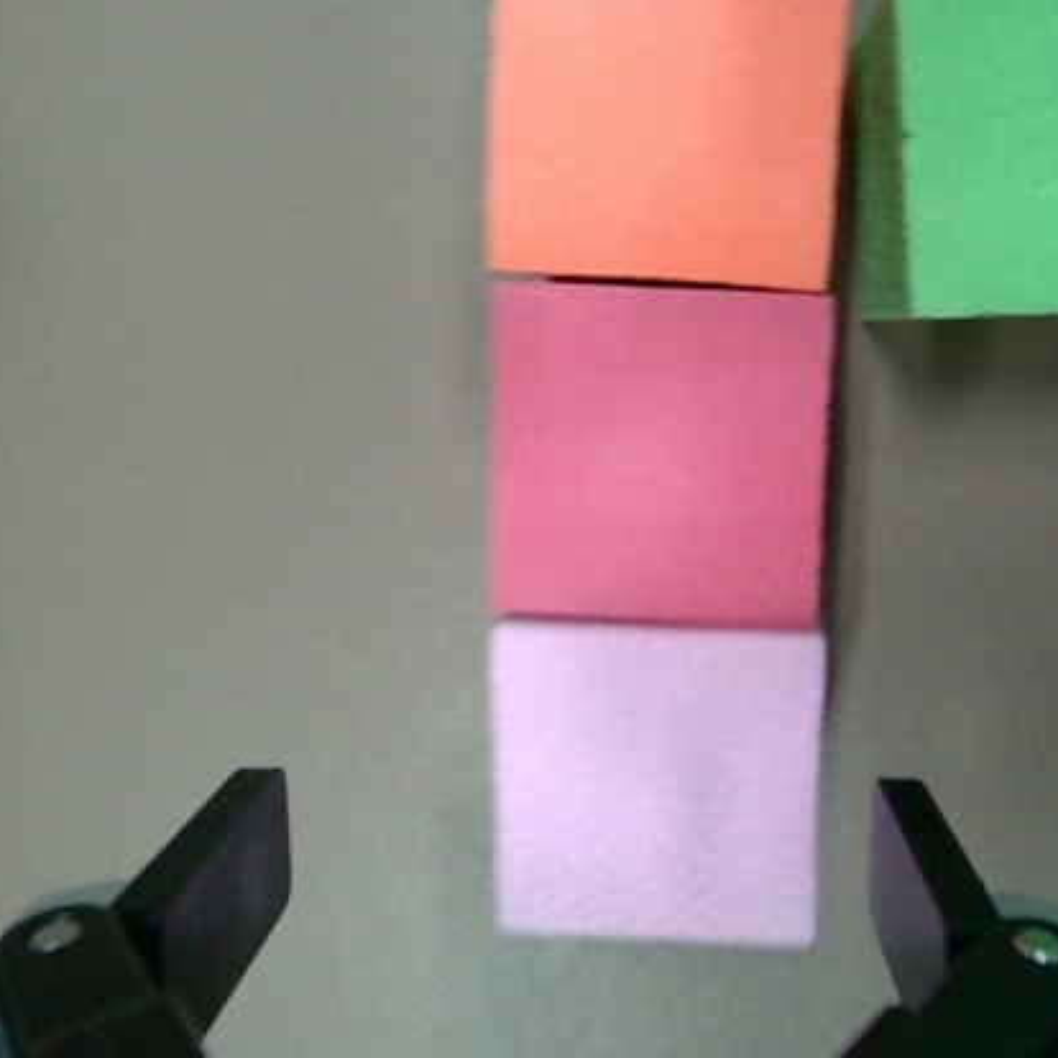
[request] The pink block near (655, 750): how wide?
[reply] 5.9cm.
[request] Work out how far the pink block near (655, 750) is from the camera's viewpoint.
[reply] 18.1cm.
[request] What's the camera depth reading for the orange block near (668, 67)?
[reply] 16.6cm.
